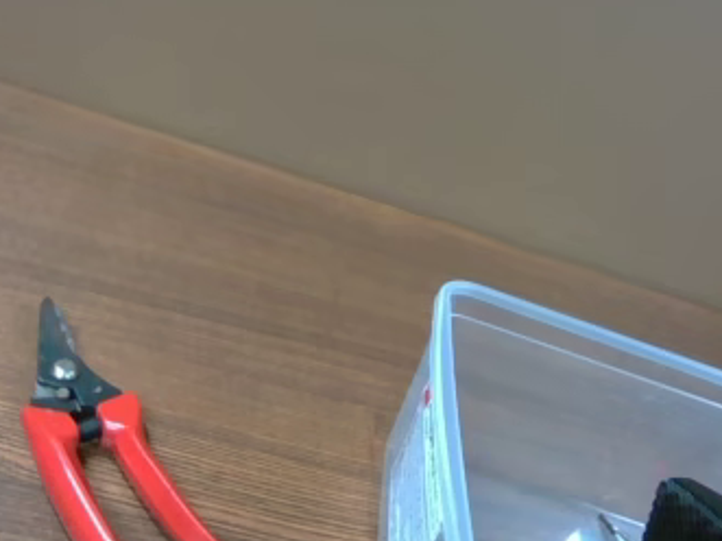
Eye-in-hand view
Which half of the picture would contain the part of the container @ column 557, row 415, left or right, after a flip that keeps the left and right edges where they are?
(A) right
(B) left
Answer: (A) right
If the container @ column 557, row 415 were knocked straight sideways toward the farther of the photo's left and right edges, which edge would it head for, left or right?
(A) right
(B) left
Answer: (B) left
